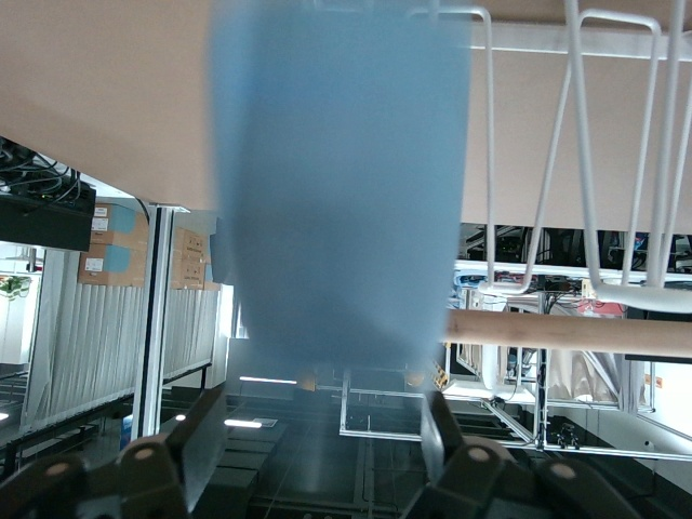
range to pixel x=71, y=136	477 mm
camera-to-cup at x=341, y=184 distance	131 mm
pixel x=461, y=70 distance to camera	135 mm
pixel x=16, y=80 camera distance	347 mm
